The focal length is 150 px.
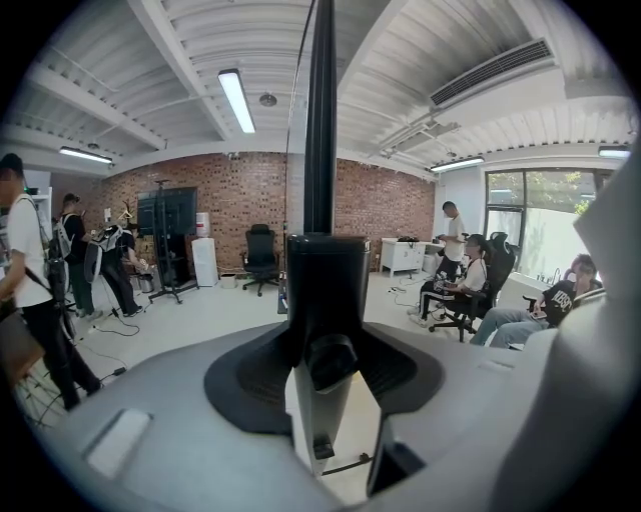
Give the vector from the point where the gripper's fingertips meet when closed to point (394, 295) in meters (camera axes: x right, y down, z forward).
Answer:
(1.139, 0.642, 2.123)

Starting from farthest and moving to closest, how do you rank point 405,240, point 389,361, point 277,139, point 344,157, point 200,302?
point 405,240, point 344,157, point 277,139, point 200,302, point 389,361

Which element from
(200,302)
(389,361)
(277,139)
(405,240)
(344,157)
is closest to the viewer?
(389,361)

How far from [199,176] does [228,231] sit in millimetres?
1188

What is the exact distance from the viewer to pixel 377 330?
8.2cm

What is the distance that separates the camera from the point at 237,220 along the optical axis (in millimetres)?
2482

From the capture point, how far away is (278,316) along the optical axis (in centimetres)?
168.6

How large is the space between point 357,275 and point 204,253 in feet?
9.33

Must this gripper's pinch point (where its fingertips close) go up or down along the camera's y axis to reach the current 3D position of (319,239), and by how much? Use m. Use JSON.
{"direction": "up", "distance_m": 0.060}

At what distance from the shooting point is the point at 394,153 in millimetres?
2426

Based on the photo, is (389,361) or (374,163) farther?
(374,163)

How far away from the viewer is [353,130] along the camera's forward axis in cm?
227.0

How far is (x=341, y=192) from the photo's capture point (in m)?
2.84

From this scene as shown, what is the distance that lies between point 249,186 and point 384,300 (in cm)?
292.0

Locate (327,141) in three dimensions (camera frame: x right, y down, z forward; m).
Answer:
(0.003, -0.062, 0.074)

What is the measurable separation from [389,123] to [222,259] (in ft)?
12.42

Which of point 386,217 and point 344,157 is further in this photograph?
point 386,217

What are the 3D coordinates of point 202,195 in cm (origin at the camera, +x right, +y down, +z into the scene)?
(-215.7, -102.8, 222.6)

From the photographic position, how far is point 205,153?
2.06 metres

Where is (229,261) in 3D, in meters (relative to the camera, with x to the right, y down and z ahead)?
(-1.736, 0.177, 2.589)

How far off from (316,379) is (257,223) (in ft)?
9.27

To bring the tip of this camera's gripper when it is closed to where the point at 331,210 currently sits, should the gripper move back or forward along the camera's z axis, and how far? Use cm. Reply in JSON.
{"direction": "back", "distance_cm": 2.8}

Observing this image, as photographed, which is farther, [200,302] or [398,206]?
[398,206]

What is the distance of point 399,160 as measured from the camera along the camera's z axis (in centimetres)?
291.0

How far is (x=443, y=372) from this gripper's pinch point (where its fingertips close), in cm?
7.9

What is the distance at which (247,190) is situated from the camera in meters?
2.42

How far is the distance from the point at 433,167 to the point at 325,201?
3.83 m
